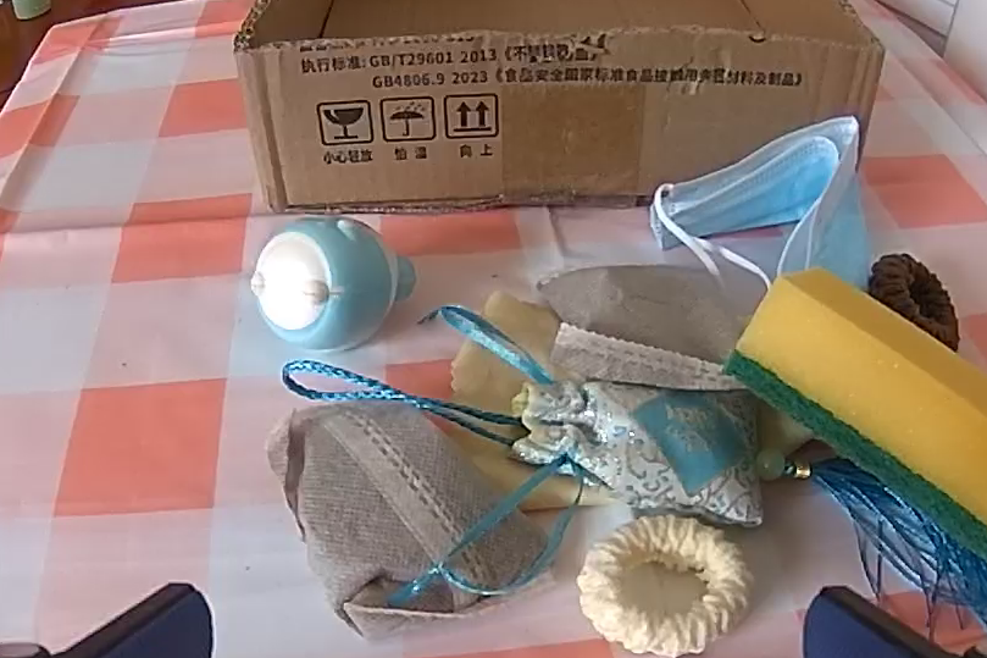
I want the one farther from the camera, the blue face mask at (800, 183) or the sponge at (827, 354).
The blue face mask

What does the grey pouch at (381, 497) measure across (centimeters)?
Approx. 5.1 centimeters

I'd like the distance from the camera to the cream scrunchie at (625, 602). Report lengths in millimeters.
Approx. 229 millimeters

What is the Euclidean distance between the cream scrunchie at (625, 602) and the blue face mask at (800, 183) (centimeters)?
Approx. 19.2 centimeters

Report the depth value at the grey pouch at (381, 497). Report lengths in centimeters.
Approx. 24.3 centimeters

